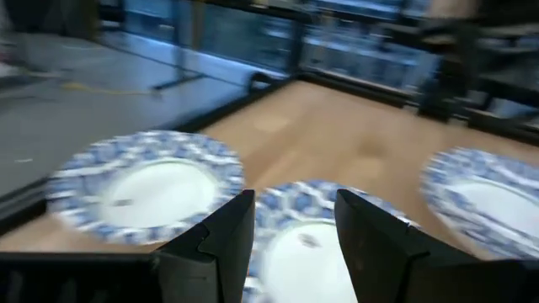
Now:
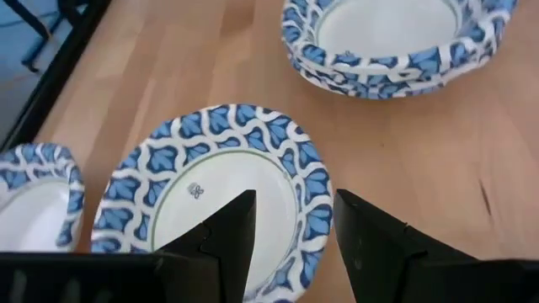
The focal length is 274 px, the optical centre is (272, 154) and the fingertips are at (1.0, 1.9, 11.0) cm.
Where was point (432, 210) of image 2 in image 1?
out of view
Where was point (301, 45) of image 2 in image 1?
[449, 189]
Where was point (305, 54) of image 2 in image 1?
[450, 196]
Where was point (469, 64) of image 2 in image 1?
out of view
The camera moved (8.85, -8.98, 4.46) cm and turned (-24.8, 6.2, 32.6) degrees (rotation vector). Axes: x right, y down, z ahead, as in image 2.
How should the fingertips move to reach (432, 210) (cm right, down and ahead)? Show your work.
Same point in image 1: out of view, so can't triangulate
Estimated depth ~ 19.7 cm
Right of the camera ~ 11.7 cm
Down from the camera ~ 4.1 cm
Offset = (right, down, depth) - fingertips = (11.7, 4.1, 19.7) - (1.0, 1.9, 11.0) = (10.7, 2.2, 8.7) cm
If I closed now, would that point be between the fingertips? no
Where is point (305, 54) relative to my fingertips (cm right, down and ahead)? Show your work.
Same point in image 1: (450, 196)
Lens distortion: small
Corrected for the turn = (450, 196) rotated by (24.8, -6.2, -32.6) degrees = (388, -19)
Disparity in x = 388 - 305 = 83 px
Pixels from centre = 388 - 272 = 116 px
Depth = (focal length * move right - pixels from centre * move ahead) / disparity = (274 * 8.85 - 116 * 4.46) / 83 = (2424.9 - 517.36) / 83 = 1907.54 / 83 = 23.0 cm
Right of the camera = (x - centre x) * depth / focal length = (305 - 272) * 23.0 / 274 = 2.8 cm
Down from the camera = (y - centre y) * depth / focal length = (54 - 154) * 23.0 / 274 = -8.4 cm
Offset = (right, down, depth) - fingertips = (2.8, -8.4, 23.0) - (1.0, 1.9, 11.0) = (1.8, -10.3, 12.0) cm
If I closed now, would that point be between the fingertips? no
